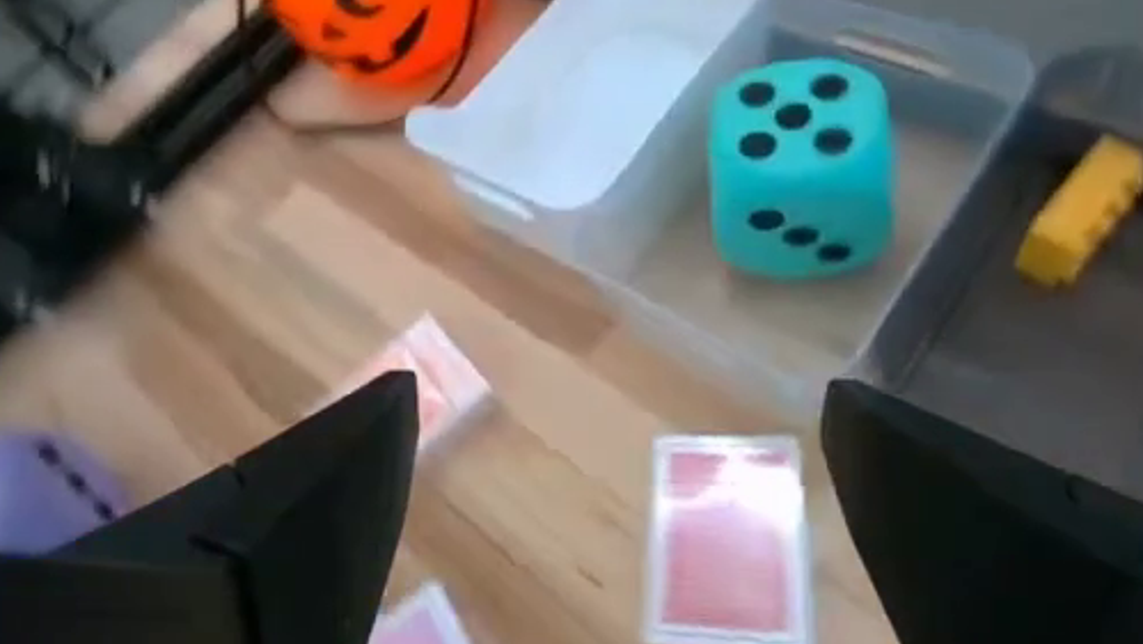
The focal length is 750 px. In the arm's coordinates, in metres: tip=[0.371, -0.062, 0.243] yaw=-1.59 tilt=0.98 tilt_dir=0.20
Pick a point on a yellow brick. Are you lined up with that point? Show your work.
Yellow brick: pixel (1080, 207)
Going straight down, the gripper lands at: (754, 637)
Gap right in the picture: about 0.169 m
Gap up in the picture: about 0.168 m
Picture right, in the arm's axes = (cos(yaw), sin(yaw)) = (cos(-1.59), sin(-1.59)) = (-0.019, -1.000)
Picture up, in the arm's axes = (-sin(yaw), cos(yaw)) = (1.000, -0.019)
Move = gap right * picture right + gap up * picture up = 0.169 * (-0.019, -1.000) + 0.168 * (1.000, -0.019) = (0.165, -0.172) m
Target = tip + move = (0.371, -0.062) + (0.165, -0.172) = (0.536, -0.234) m
Length of the move = sqrt(0.165^2 + (-0.172)^2) = 0.238 m
Lined up (within 0.02 m)? 0.238 >= 0.02, so no
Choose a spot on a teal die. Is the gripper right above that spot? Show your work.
Teal die: pixel (800, 166)
Going straight down, the gripper lands at: (754, 637)
Gap right in the picture: about 0.050 m
Gap up in the picture: about 0.176 m
Picture right, in the arm's axes = (cos(yaw), sin(yaw)) = (cos(-1.59), sin(-1.59)) = (-0.019, -1.000)
Picture up, in the arm's axes = (-sin(yaw), cos(yaw)) = (1.000, -0.019)
Move = gap right * picture right + gap up * picture up = 0.050 * (-0.019, -1.000) + 0.176 * (1.000, -0.019) = (0.175, -0.053) m
Target = tip + move = (0.371, -0.062) + (0.175, -0.053) = (0.546, -0.115) m
Length of the move = sqrt(0.175^2 + (-0.053)^2) = 0.183 m
Lined up (within 0.02 m)? 0.183 >= 0.02, so no
